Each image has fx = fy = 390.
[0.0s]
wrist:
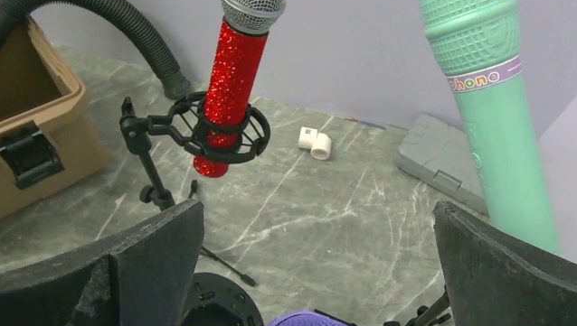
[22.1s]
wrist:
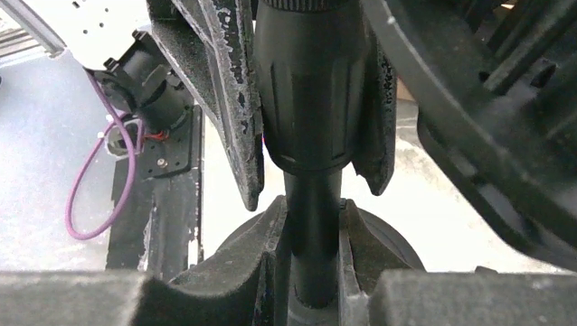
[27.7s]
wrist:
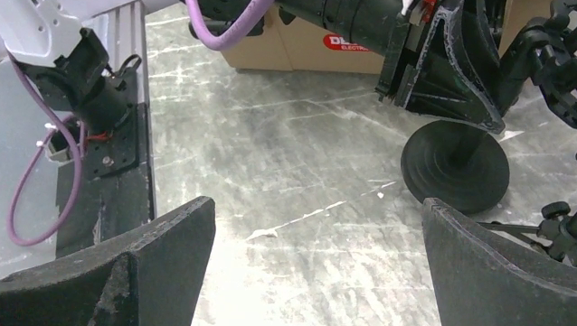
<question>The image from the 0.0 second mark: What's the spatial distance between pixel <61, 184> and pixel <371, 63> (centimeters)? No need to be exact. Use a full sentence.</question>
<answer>Measured in 3D, the distance from pixel <61, 184> to pixel <371, 63> is 53cm.</answer>
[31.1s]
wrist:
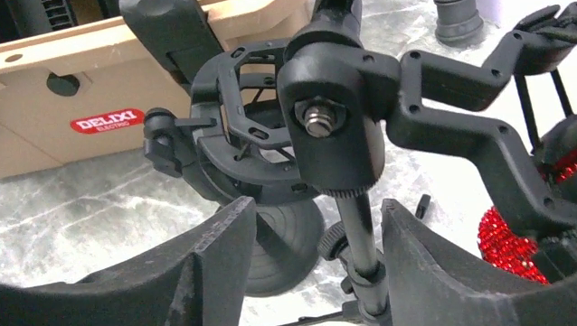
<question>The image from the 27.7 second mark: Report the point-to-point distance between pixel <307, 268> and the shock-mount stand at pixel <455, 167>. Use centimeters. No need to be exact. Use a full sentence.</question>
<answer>Between pixel <307, 268> and the shock-mount stand at pixel <455, 167>, the distance is 18cm.</answer>
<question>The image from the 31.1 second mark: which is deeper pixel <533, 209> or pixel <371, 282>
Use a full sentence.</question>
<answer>Of the two, pixel <533, 209> and pixel <371, 282>, the farther is pixel <371, 282>.</answer>
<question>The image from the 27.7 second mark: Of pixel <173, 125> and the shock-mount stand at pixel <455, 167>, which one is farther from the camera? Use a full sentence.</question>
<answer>Depth comparison of the shock-mount stand at pixel <455, 167> and pixel <173, 125>: the farther is pixel <173, 125>.</answer>
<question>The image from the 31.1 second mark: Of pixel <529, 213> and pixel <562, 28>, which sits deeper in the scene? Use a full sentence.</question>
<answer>Of the pair pixel <529, 213> and pixel <562, 28>, the one farther out is pixel <562, 28>.</answer>
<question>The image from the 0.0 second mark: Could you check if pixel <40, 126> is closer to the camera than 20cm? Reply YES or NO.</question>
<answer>NO</answer>
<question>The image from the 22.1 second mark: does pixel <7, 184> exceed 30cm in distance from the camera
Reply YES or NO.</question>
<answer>YES</answer>
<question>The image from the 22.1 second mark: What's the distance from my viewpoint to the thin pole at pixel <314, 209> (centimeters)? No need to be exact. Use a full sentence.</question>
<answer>The distance from the camera to the thin pole at pixel <314, 209> is 11cm.</answer>
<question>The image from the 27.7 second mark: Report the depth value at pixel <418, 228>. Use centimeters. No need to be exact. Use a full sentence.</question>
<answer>Pixel <418, 228> sits 39cm from the camera.</answer>
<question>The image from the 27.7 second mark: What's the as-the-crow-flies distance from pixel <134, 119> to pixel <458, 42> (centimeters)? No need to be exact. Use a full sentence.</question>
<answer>The direct distance between pixel <134, 119> and pixel <458, 42> works out to 47cm.</answer>
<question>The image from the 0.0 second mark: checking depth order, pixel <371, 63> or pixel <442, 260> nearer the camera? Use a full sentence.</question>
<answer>Of pixel <371, 63> and pixel <442, 260>, the shallower in depth is pixel <442, 260>.</answer>
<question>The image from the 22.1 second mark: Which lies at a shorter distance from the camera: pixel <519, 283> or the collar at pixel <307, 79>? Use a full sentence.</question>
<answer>Weighing pixel <519, 283> against the collar at pixel <307, 79> for camera distance, the nearer is pixel <519, 283>.</answer>
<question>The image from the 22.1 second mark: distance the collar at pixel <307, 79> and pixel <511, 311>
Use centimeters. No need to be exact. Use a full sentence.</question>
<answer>The real-world distance between the collar at pixel <307, 79> and pixel <511, 311> is approximately 6cm.</answer>
